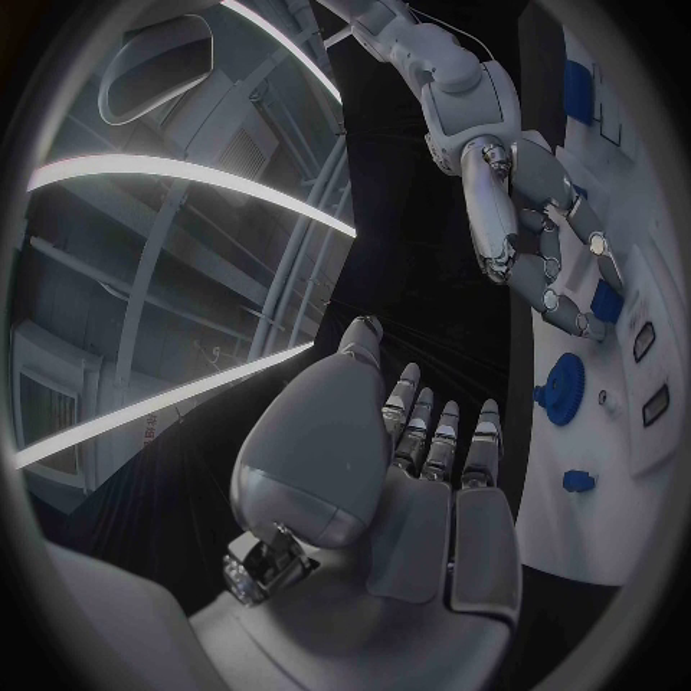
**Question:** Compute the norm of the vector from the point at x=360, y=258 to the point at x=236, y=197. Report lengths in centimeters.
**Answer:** Approx. 169.6 centimeters.

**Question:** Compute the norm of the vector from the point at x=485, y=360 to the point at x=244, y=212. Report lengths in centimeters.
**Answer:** Approx. 272.6 centimeters.

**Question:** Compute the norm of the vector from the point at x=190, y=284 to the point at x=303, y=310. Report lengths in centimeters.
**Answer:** Approx. 161.0 centimeters.

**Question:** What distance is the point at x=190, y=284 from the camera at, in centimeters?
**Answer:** Approx. 171.9 centimeters.

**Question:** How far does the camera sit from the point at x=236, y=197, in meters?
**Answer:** Approx. 1.846 meters.

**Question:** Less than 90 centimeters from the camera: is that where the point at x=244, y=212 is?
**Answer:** No.

